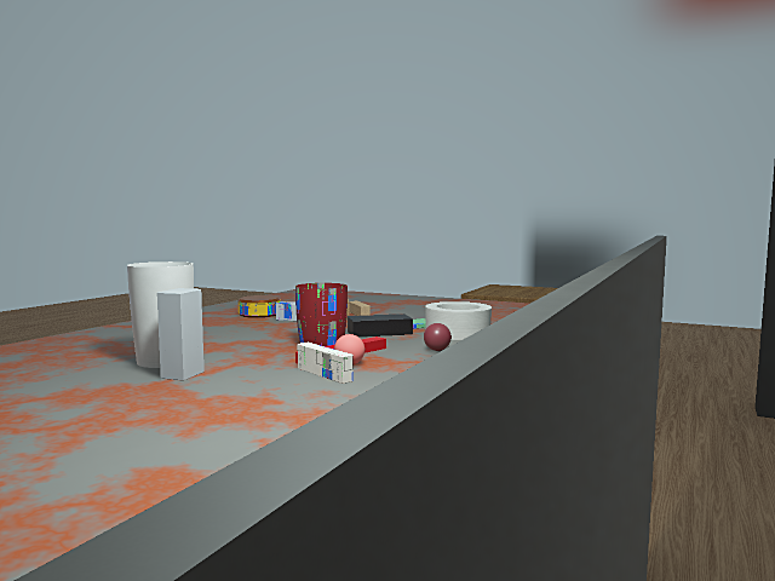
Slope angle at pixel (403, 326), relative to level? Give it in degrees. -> 90 deg.
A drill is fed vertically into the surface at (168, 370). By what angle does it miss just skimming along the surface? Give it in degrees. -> 0 deg.
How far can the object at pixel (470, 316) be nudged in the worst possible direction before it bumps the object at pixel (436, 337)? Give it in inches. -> 2.6 inches.
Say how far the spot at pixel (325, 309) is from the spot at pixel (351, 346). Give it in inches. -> 4.6 inches.
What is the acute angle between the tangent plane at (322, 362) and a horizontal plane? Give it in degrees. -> 90 deg.
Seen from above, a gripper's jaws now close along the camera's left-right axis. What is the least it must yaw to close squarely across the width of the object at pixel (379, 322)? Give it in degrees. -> 76 deg.
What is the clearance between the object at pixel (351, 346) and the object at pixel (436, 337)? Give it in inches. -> 4.6 inches.
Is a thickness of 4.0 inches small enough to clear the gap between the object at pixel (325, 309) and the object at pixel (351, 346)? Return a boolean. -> False
